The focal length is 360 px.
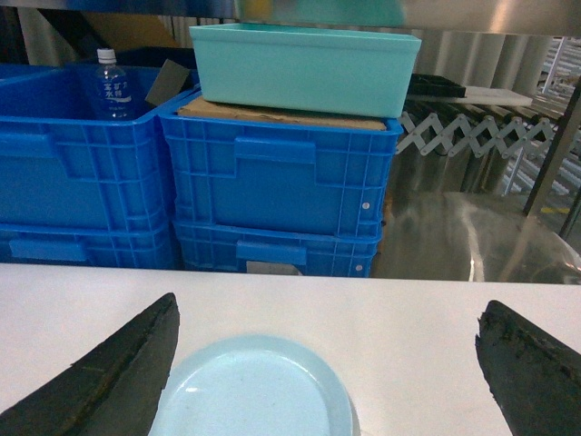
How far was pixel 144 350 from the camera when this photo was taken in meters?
0.080

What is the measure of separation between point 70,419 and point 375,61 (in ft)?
1.652

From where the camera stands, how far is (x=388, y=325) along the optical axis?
0.453m

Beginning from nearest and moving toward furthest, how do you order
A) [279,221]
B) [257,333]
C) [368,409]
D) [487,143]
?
[368,409] < [257,333] < [279,221] < [487,143]

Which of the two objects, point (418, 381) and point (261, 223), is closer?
point (418, 381)

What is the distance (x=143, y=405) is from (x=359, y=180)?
437 mm

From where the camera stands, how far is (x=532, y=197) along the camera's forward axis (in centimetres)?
126.3

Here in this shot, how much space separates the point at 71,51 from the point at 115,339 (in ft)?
5.093

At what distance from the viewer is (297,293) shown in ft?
1.630

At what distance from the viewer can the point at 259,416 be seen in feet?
1.108

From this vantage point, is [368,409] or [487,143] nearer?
[368,409]

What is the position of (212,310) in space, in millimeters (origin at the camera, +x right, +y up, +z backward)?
(-104, -107, -459)

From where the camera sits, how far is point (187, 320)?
1.452 feet

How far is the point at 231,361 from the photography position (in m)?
0.391

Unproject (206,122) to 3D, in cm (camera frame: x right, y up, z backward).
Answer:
(-11.2, 13.1, -45.9)

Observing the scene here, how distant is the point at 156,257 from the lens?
1.763 feet

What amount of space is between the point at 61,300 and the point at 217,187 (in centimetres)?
24.3
